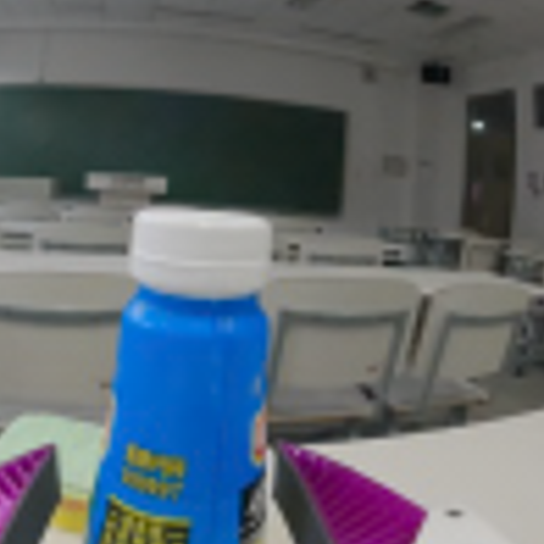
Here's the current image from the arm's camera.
Query: Need to know if the white screw cap at (202, 252) is further from the camera than the spot at (374, 369). Reply YES or NO.
Result: NO
Query: Need to know if the dark green chalkboard at (163, 136) is further from the camera than the spot at (391, 352). Reply YES or NO.
Result: YES
Query: Need to know if the spot at (47, 19) is further from the camera than the spot at (324, 152). Reply YES or NO.
Result: NO
Query: Need to know if the spot at (341, 136) is further from the camera than the spot at (330, 19). Reply YES or NO.
Result: YES
Query: What's the camera depth reading for the spot at (274, 141)?
Result: Approximately 5.99 meters
Query: Please compute the straight-line distance between the white screw cap at (202, 252) and the spot at (274, 141).
Result: Approximately 6.10 meters
Query: Taking depth into account, what's the distance between the spot at (330, 19) and the dark green chalkboard at (163, 136)?
Result: Approximately 2.44 meters
